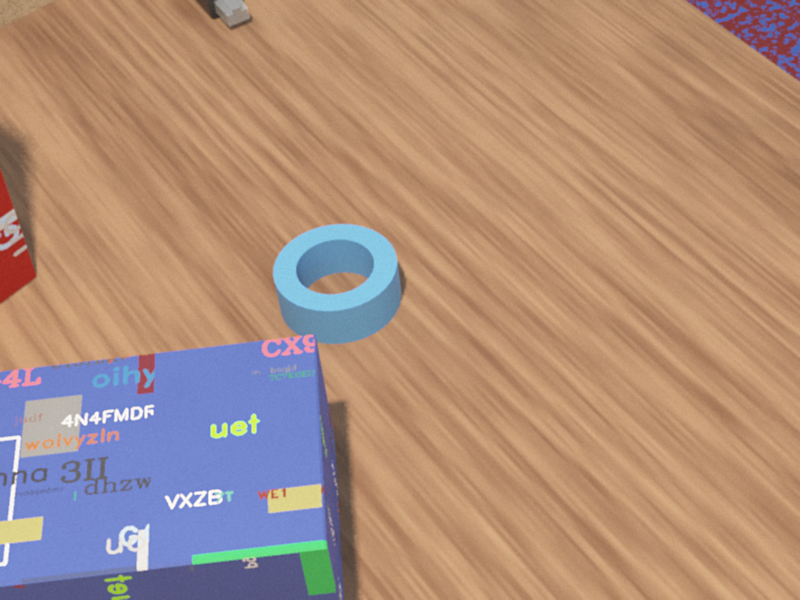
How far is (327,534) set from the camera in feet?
1.893

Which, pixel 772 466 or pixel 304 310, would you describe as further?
pixel 304 310

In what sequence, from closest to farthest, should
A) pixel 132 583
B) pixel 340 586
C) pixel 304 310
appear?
pixel 132 583 → pixel 340 586 → pixel 304 310

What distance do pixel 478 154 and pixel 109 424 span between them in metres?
0.244

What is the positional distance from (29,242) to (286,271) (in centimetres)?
12.9

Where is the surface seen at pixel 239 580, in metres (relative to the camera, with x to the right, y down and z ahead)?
(-0.052, 0.091, 0.575)

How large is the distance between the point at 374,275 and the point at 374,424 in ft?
0.214

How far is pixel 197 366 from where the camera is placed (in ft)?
2.061

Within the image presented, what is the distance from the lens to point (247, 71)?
84.3 cm

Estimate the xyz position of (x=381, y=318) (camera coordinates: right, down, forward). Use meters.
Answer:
(-0.007, 0.007, 0.709)

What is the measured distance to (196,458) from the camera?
1.961ft

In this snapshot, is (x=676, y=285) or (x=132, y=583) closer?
(x=132, y=583)

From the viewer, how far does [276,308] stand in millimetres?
727

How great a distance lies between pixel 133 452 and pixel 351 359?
127 millimetres

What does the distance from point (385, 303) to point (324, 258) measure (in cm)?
4.0

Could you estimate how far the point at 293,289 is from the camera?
0.707m

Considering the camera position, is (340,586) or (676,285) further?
(676,285)

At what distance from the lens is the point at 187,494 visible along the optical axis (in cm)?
58.7

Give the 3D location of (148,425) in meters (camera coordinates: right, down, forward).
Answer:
(-0.087, 0.043, 0.610)

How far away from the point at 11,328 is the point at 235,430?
0.556ft

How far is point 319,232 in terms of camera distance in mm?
729

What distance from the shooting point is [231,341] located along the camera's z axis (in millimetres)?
716

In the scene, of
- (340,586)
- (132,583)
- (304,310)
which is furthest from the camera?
(304,310)
